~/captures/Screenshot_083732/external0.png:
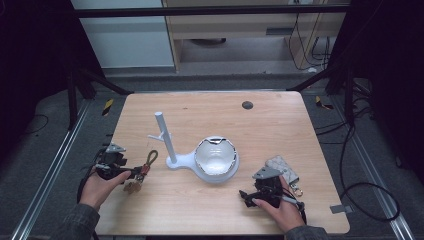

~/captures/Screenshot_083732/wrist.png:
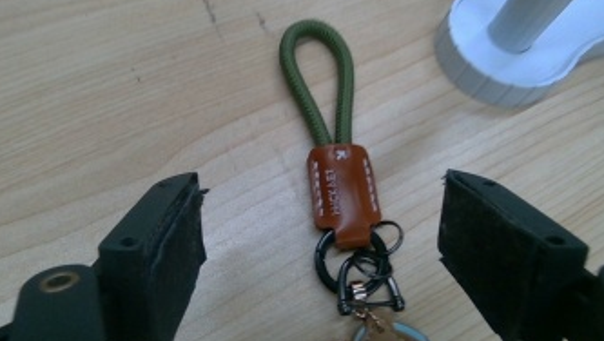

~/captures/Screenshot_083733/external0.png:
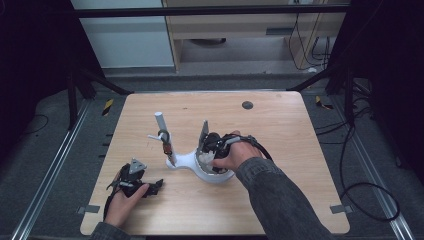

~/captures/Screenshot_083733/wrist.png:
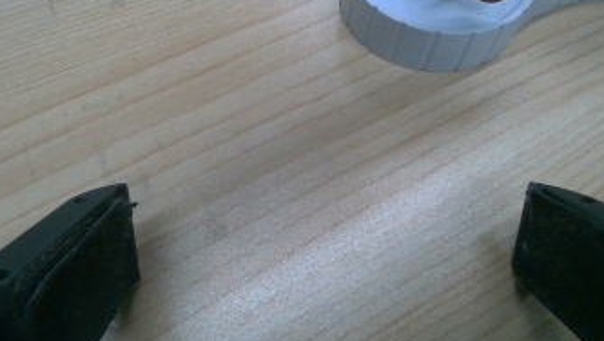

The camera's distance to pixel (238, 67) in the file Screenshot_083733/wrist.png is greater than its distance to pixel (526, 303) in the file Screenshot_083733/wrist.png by 3.1 centimeters.
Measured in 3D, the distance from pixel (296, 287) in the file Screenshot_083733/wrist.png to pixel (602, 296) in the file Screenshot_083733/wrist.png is 5.8 centimeters.
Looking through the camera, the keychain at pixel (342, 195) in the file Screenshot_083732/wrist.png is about 15.2 centimeters away.
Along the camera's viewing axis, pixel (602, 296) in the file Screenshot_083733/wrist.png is 6.8 centimeters out.
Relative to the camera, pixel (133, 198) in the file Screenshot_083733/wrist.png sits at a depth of 10.2 centimeters.
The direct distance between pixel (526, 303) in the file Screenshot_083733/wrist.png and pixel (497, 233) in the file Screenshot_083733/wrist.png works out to 1.8 centimeters.
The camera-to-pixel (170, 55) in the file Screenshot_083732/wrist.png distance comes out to 17.8 centimeters.
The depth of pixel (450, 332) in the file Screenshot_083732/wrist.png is 14.6 centimeters.
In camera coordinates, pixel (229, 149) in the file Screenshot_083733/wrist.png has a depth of 11.1 centimeters.
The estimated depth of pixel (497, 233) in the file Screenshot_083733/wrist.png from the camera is 10.2 centimeters.
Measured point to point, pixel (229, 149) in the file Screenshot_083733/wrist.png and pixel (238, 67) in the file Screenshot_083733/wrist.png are 3.0 centimeters apart.
